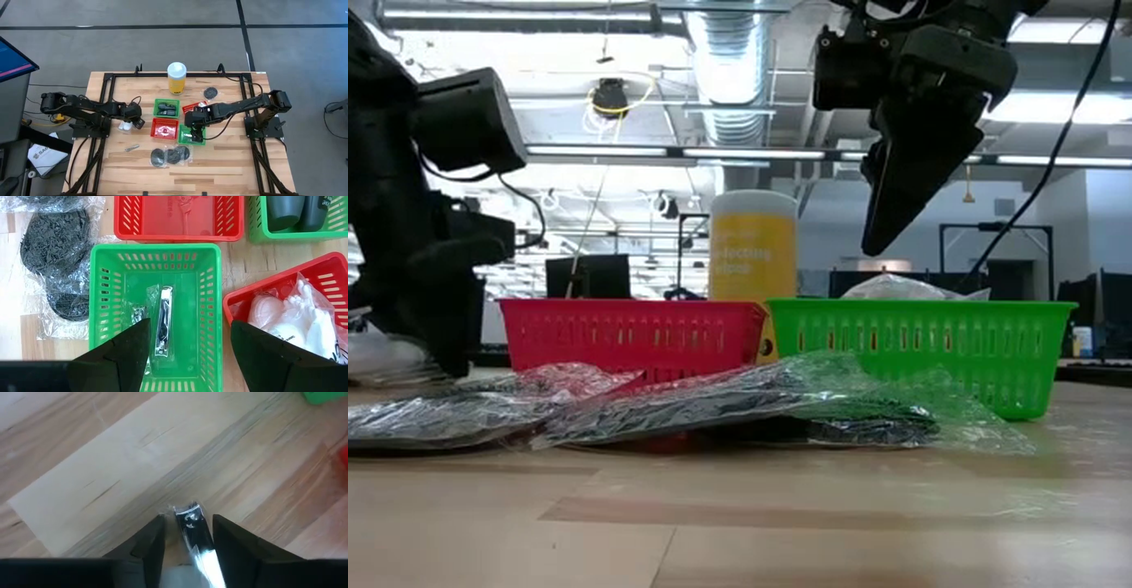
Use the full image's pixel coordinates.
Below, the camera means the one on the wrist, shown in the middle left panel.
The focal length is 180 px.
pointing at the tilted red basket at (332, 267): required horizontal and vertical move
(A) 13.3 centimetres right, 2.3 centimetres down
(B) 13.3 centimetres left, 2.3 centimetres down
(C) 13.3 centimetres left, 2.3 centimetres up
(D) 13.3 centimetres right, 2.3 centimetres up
D

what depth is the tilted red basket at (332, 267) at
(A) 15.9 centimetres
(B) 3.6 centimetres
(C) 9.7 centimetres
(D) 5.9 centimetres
A

